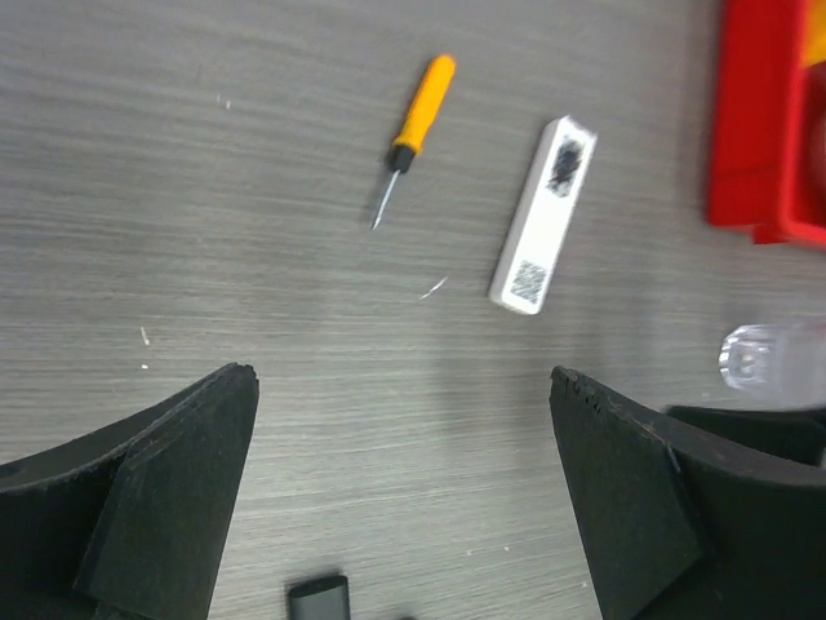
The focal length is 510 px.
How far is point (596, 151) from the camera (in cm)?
41.0
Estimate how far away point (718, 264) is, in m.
0.48
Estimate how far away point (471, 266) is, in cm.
36.9
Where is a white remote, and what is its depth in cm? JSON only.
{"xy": [529, 257], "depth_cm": 36.5}
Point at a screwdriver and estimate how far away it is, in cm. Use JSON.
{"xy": [434, 87], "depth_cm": 33.2}
